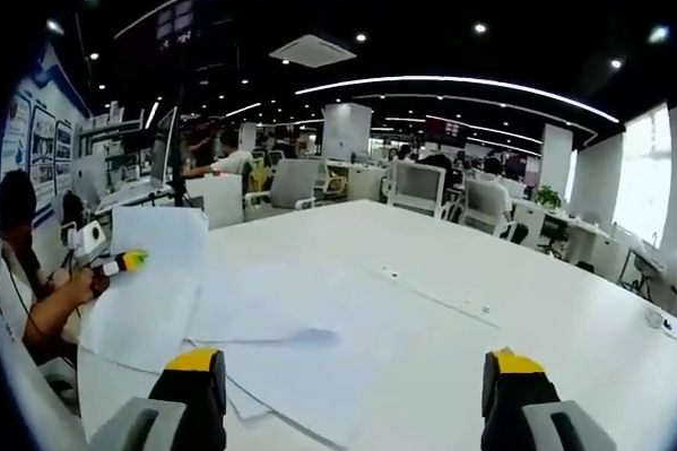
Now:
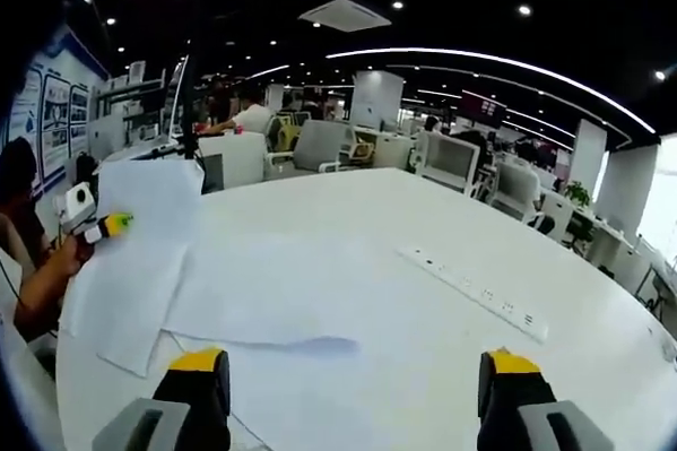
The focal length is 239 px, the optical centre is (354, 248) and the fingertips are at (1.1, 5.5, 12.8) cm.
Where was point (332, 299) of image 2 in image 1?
[318, 308]
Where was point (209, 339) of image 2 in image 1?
[221, 341]
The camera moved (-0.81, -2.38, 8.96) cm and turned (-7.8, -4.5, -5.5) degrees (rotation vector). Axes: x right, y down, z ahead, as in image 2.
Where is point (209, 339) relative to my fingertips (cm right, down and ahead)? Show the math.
Same point in image 1: (221, 341)
Lens distortion: large, but it mostly cancels out here
Without the rotation = (221, 341) rotated by (7.8, 4.5, 5.5) degrees = (243, 291)
Disparity in y = 291 - 339 = -48 px
Pixels from centre = 291 - 248 = 43 px
Depth = (focal length * move down - pixels from centre * move ahead) / disparity = (239 * (-2.38) - 43 * 8.96) / (-48) = (-568.82 - 385.28) / (-48) = -954.1 / (-48) = 19.9 cm
Right of the camera ~ -14.8 cm
Down from the camera ~ 9.4 cm
Offset = (right, down, depth) - fingertips = (-14.8, 9.4, 19.9) - (1.1, 5.5, 12.8) = (-15.9, 3.9, 7.1) cm
Would the fingertips close on that exact spot? no
